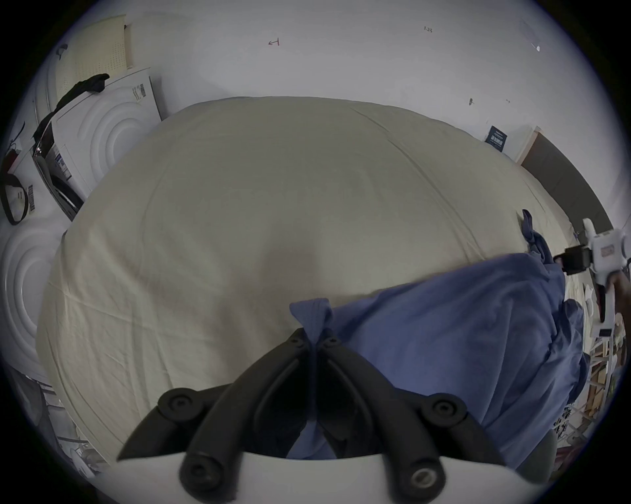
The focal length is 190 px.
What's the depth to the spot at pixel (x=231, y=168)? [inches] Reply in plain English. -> Relative to the camera, the spot at pixel (x=231, y=168) sits at a depth of 9.9 in.
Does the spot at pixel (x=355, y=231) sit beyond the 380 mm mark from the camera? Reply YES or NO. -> NO
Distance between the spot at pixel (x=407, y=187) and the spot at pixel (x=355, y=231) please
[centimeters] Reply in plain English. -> Between the spot at pixel (x=407, y=187) and the spot at pixel (x=355, y=231), the distance is 13.4 cm.
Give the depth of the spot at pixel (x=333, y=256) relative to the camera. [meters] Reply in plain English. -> From the viewpoint of this photo, the spot at pixel (x=333, y=256) is 0.179 m away.
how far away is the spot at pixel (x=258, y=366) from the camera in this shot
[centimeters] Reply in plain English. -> From the viewpoint of this photo, the spot at pixel (x=258, y=366) is 6.9 cm away.
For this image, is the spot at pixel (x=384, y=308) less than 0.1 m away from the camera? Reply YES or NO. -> NO
